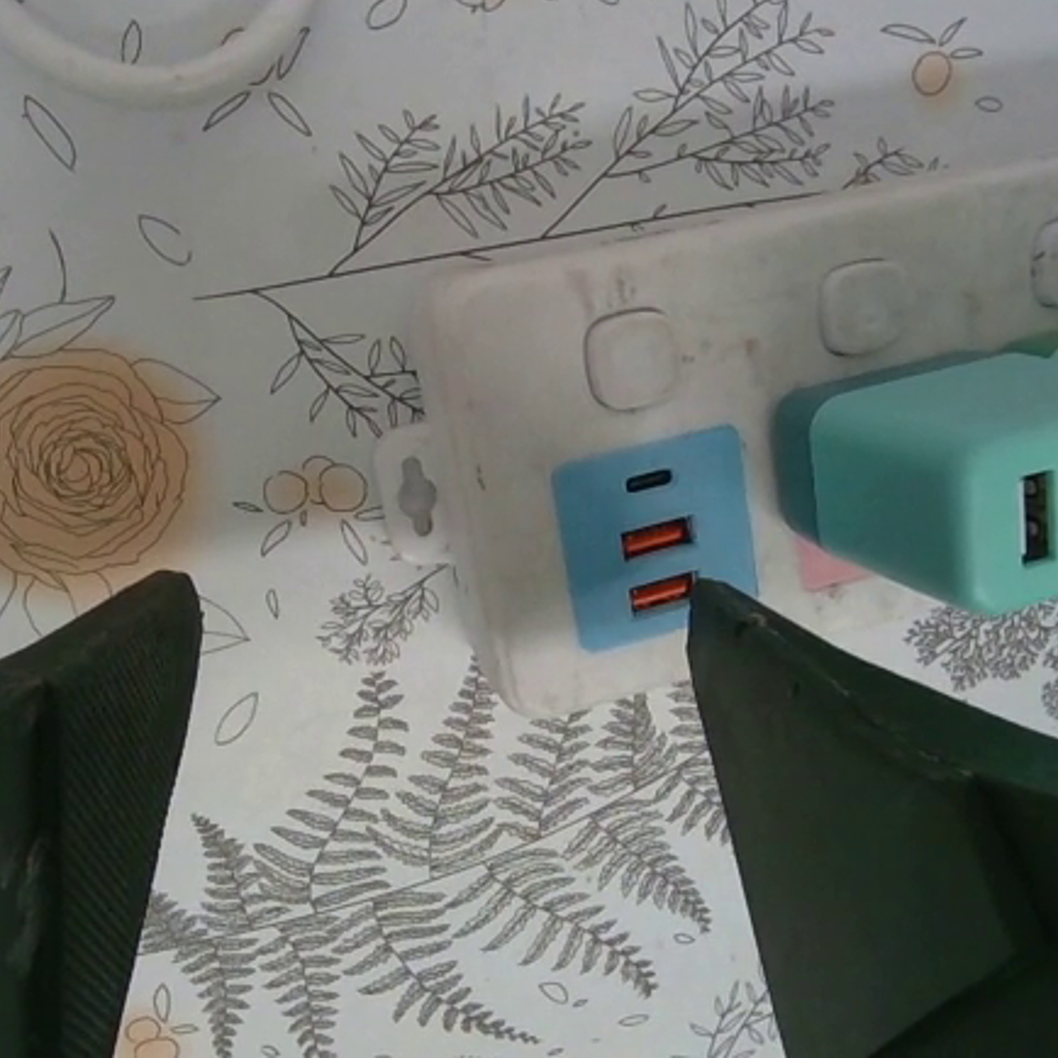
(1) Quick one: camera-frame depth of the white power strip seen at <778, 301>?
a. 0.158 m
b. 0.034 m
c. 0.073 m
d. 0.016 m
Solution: a
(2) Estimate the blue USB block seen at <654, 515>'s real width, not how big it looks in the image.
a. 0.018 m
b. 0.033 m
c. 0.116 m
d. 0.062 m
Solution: b
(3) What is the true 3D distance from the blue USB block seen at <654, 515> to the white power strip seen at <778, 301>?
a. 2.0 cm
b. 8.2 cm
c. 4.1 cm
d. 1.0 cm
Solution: c
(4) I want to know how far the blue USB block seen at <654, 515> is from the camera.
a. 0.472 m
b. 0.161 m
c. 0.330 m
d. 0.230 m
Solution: b
